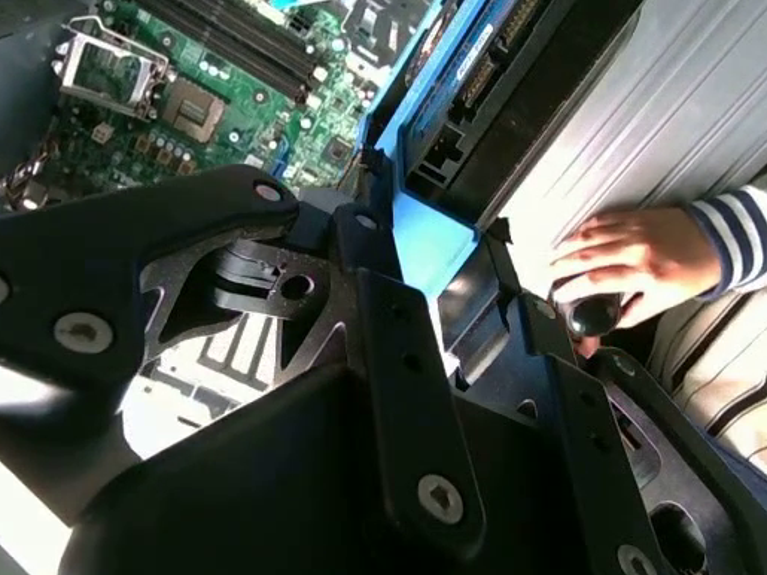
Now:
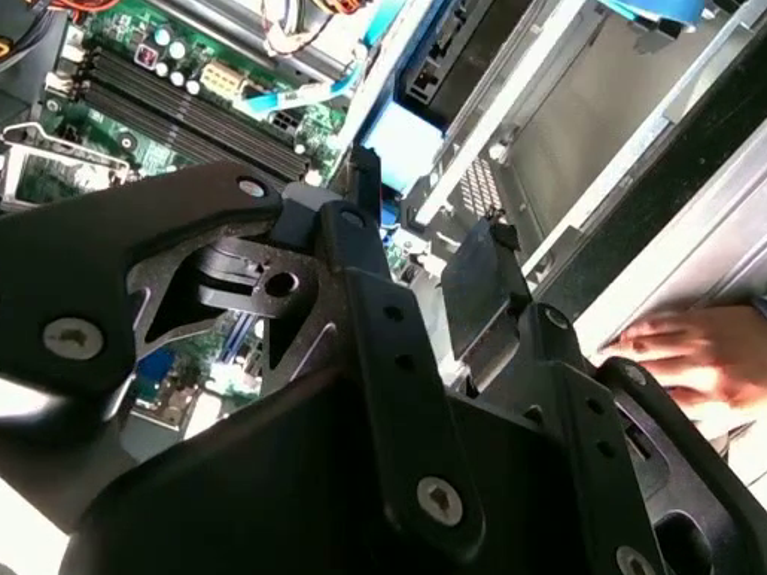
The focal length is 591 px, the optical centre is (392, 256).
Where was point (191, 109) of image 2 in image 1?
[223, 12]
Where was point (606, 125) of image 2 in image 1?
hidden
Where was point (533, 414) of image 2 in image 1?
on the gripper
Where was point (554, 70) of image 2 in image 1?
out of view
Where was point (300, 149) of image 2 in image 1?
[310, 50]
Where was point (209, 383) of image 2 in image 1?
hidden
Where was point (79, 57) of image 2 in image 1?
out of view
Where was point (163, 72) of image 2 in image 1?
out of view
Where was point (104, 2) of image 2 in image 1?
out of view
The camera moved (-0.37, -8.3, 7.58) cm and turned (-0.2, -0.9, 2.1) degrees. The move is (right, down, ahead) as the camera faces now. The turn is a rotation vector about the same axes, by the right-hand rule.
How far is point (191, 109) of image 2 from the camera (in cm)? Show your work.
In image 1: (223, 12)
Lens distortion: small
With the camera's turn undone = (223, 12) rotated by (0.2, 0.9, -2.1) degrees = (224, 17)
Parallax in y = 17 - 109 = -92 px
Pixels from centre = 17 - 256 = -239 px
Depth = (focal length · move down - pixels from centre · move ahead) / parallax = (591 · (-8.3) - (-239) · 7.58) / (-92) = (-4905.3 - (-1811.62)) / (-92) = -3093.68 / (-92) = 33.6 cm
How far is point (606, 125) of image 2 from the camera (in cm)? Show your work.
In image 1: hidden, so can't triangulate
Depth ≈ 25.6 cm
